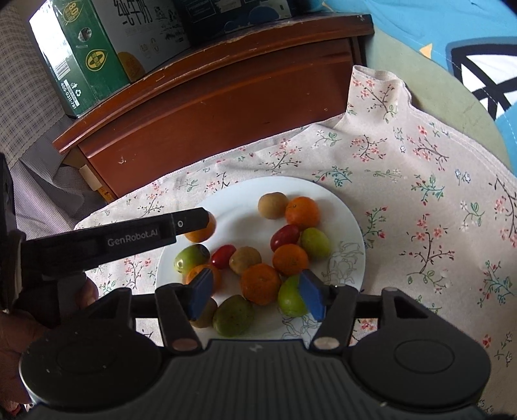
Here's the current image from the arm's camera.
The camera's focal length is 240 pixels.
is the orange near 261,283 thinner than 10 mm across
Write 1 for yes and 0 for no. 0
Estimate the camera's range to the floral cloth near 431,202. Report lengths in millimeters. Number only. 202
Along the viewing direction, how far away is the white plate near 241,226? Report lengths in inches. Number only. 10.1
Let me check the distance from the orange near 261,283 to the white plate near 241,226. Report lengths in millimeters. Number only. 89
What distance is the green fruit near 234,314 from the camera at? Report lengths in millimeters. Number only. 173
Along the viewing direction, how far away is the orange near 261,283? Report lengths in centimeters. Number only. 17.9
